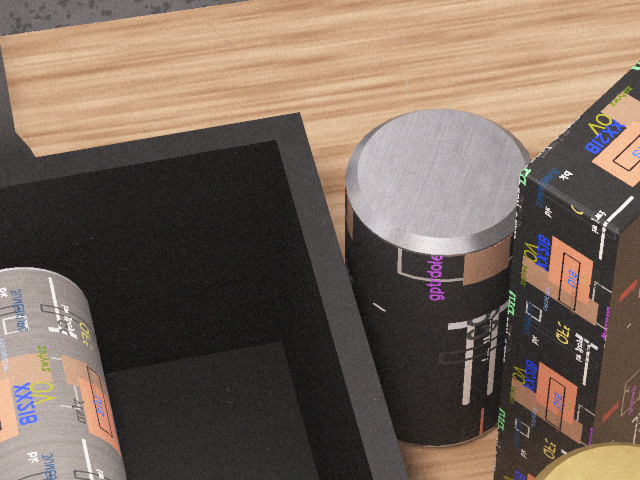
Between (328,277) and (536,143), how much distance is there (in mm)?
220

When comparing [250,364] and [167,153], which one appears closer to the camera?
[167,153]

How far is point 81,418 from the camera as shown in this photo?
825 millimetres

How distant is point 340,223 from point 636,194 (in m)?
0.243

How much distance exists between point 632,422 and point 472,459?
0.076 meters

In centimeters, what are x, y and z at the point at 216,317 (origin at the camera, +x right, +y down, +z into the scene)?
(-3.9, 2.9, 96.0)

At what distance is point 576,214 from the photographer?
0.794m

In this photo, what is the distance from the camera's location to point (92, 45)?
108.2 centimetres

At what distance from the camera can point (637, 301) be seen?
832 mm

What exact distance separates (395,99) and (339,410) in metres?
0.242

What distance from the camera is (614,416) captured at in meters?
0.878

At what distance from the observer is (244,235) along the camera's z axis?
36.45 inches

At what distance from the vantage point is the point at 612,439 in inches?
35.02

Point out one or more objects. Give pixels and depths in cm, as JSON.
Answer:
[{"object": "can", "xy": [435, 266], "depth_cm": 86.4}]

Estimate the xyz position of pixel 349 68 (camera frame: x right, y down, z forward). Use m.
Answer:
(0.012, -0.072, 1.073)

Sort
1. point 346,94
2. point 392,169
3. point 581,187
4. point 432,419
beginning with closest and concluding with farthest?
point 581,187 < point 392,169 < point 432,419 < point 346,94

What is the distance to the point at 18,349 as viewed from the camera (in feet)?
2.757

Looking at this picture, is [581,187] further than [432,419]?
No
